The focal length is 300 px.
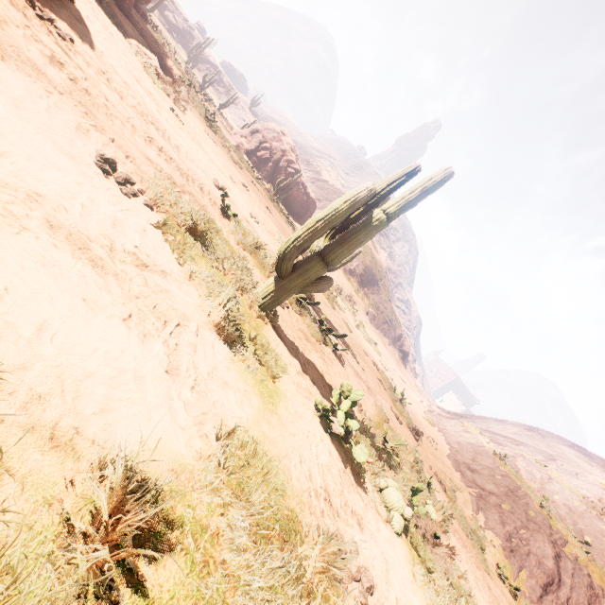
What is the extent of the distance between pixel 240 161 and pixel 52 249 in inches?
786

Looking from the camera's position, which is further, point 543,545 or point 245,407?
point 543,545

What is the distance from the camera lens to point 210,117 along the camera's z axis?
734 inches

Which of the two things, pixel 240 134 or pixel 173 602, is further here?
pixel 240 134

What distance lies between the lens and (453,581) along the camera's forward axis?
484 cm

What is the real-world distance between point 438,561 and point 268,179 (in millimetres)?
31514

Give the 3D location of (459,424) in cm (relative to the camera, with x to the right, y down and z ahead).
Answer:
(1050, 816, 2017)

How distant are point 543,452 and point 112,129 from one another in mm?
34050

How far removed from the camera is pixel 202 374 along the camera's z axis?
7.82 feet

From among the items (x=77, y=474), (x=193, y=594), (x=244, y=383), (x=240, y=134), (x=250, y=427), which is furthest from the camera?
(x=240, y=134)

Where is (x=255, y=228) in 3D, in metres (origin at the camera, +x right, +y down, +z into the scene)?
(-1.47, -2.33, 9.52)

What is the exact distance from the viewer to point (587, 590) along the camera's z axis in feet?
34.2

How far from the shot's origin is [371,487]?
404 centimetres

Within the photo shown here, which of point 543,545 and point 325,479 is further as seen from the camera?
point 543,545

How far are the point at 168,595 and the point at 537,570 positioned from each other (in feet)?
47.4

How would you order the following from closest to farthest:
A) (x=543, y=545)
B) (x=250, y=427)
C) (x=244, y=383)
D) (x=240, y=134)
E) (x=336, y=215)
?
(x=250, y=427)
(x=244, y=383)
(x=336, y=215)
(x=543, y=545)
(x=240, y=134)

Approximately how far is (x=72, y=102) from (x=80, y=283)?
9.12 feet

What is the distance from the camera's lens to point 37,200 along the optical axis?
2027 millimetres

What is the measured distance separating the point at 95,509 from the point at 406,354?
52625mm

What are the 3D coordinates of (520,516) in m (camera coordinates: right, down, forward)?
(8.65, 8.50, 12.01)

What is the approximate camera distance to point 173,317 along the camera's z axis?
2.52 meters

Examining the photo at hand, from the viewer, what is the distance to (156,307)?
7.87 ft

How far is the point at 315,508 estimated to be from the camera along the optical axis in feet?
8.52
